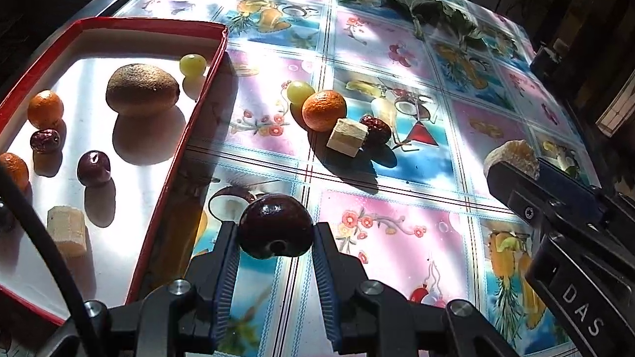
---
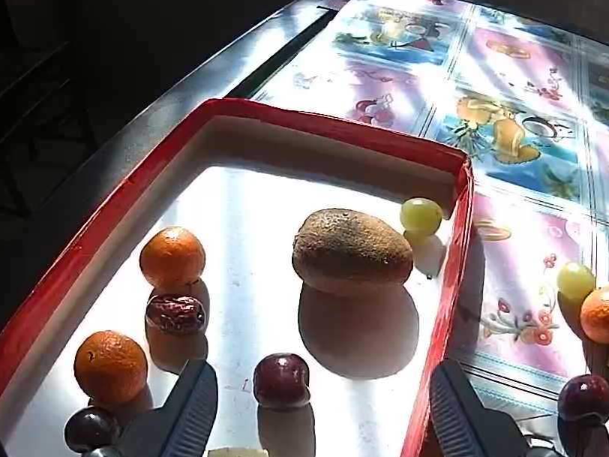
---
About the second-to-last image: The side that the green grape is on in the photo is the left.
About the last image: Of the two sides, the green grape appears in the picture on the right.
